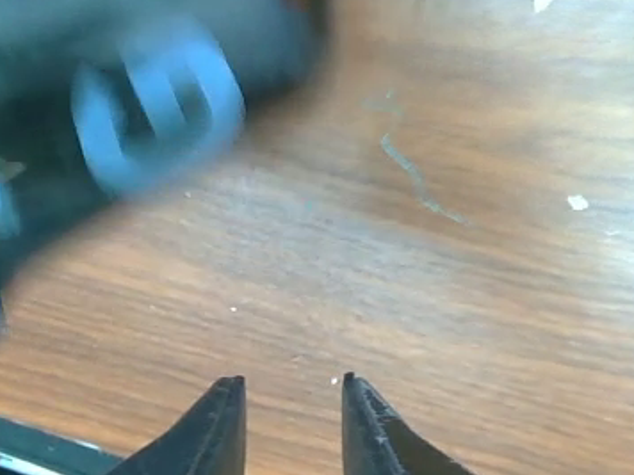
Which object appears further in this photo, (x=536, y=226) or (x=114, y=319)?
(x=114, y=319)

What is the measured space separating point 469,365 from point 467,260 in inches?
1.64

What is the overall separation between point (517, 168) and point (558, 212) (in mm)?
21

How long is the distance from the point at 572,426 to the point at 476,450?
1.48 inches

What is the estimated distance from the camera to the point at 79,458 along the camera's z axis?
12.51 inches

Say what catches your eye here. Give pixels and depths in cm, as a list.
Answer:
- table (568, 226): 24.1 cm

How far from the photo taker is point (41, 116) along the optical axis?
12.5cm

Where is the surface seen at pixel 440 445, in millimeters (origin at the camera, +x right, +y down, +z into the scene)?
(49, 83, 275)

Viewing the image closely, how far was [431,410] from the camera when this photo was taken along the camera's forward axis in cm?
27.1

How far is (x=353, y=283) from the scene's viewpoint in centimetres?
26.3

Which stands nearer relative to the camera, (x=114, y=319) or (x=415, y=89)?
(x=415, y=89)

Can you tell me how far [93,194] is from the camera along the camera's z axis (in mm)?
141

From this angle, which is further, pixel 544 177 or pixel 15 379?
pixel 15 379

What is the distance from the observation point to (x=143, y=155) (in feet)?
0.457

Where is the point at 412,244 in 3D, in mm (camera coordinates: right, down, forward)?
(34, 3, 254)

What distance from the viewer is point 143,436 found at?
305mm

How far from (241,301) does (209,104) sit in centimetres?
14.6

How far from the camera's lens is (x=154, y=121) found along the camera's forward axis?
0.444 feet
